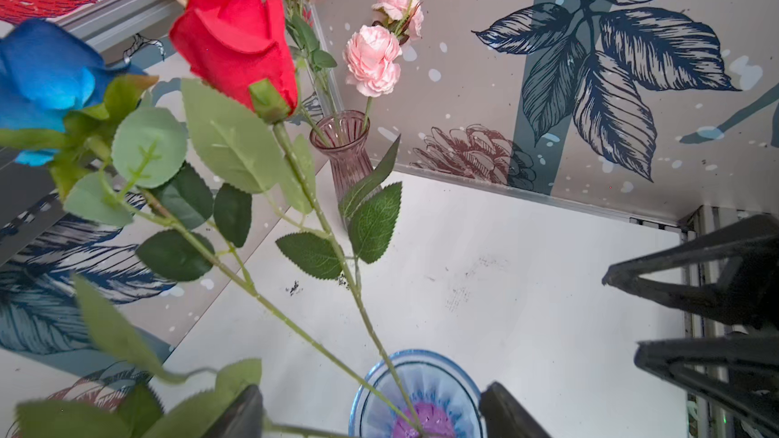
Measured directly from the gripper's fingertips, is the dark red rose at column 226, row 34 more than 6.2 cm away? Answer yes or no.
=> Yes
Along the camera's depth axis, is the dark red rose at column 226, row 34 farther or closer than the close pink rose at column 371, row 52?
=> Closer
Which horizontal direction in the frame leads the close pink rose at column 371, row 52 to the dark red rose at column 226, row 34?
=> Left
